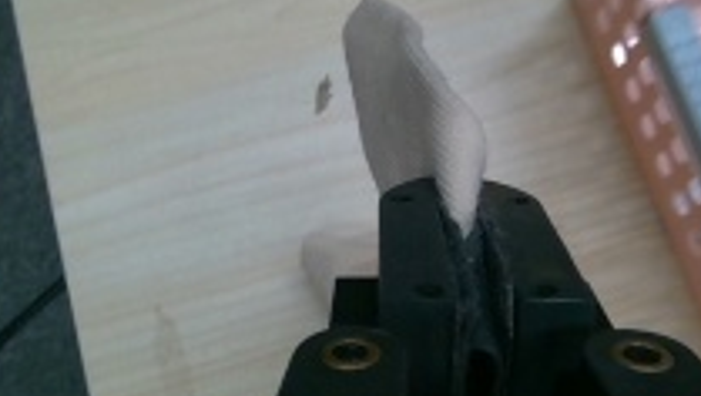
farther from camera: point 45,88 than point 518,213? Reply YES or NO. YES
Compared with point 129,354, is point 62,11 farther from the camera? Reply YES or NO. YES
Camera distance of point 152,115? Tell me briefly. Maybe 11.6 in.
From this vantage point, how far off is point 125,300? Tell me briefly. I'd estimate 10.8 in.
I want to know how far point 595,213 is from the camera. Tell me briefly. Depth: 10.8 in.
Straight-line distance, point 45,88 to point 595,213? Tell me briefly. 8.8 in or so.
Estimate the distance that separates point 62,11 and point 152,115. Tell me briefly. Roughly 2.5 in.
